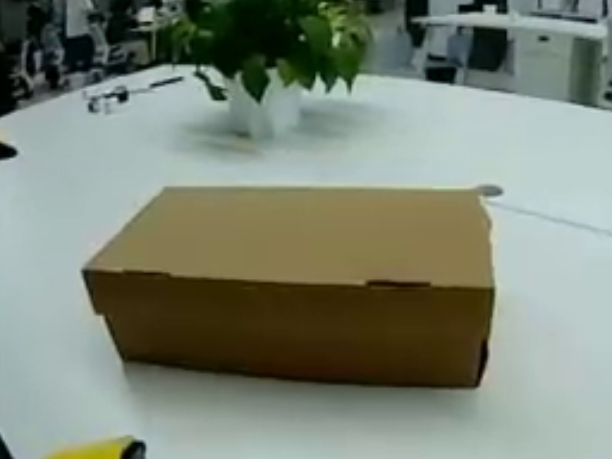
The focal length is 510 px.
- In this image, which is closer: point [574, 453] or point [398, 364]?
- point [574, 453]
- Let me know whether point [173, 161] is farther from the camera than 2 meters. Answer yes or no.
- no
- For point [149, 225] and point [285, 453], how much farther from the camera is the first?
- 0.105 meters
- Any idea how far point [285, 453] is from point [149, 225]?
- 0.214 meters
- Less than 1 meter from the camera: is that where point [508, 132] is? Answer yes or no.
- yes
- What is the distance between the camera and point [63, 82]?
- 5.138 meters
